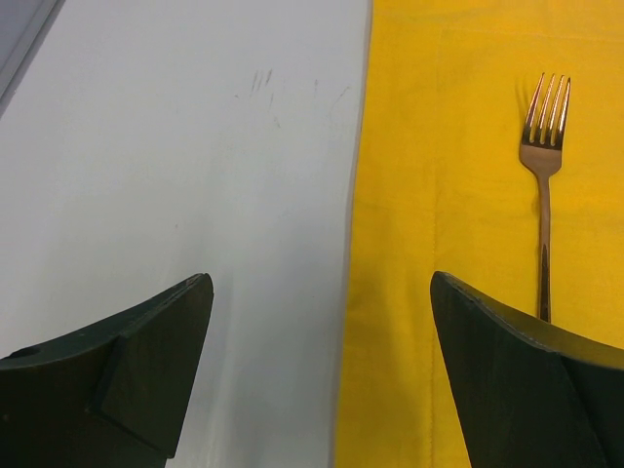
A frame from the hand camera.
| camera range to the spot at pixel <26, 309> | 19 centimetres |
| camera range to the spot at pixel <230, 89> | 25 centimetres |
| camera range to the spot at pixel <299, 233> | 21 centimetres |
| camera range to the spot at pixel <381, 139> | 23 centimetres |
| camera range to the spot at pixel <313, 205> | 21 centimetres |
